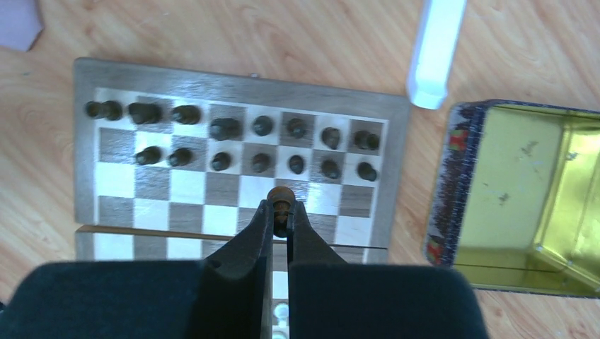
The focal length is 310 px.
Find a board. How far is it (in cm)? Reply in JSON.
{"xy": [192, 199], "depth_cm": 27.2}
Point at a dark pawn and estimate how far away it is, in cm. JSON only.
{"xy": [148, 157], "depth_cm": 25.8}
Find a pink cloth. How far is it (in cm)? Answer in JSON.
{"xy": [21, 27], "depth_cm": 25.3}
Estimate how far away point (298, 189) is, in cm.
27.7
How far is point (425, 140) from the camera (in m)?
0.30
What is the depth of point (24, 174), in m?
0.28
